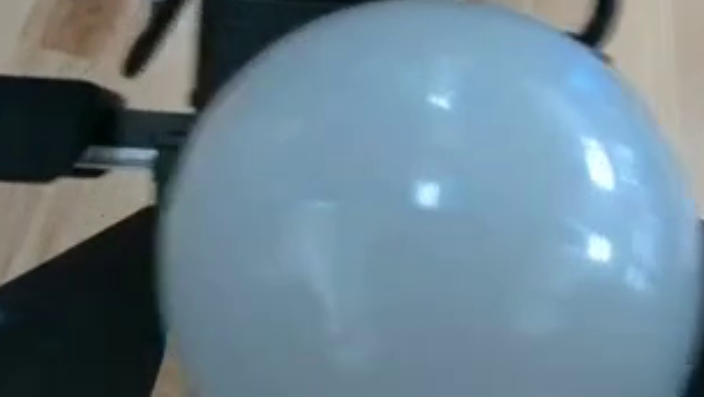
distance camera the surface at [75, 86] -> Roughly 18.9 centimeters.
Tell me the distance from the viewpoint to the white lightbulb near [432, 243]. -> Roughly 7.6 centimeters.
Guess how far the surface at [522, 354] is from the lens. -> 7.7 centimeters, roughly.
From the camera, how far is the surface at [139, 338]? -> Around 9.2 centimeters.
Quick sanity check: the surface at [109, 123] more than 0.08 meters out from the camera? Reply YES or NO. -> YES
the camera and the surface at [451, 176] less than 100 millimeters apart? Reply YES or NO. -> YES
